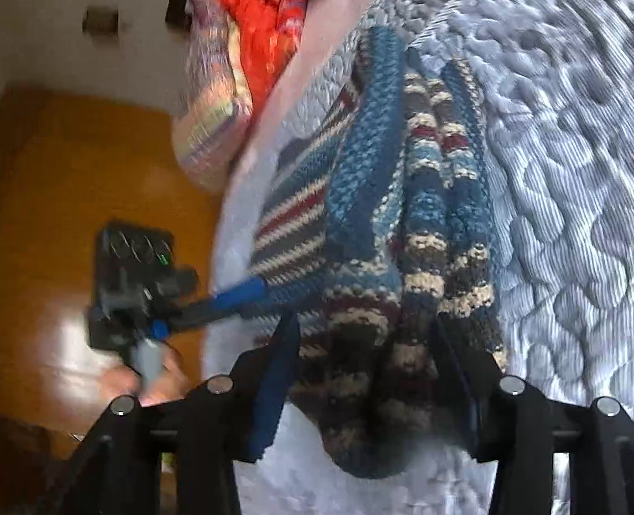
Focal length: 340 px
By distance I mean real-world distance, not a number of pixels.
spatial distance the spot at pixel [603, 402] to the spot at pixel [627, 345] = 0.06 metres
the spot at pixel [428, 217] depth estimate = 0.15 metres
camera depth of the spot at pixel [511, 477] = 0.05 metres
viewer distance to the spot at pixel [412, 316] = 0.14 metres
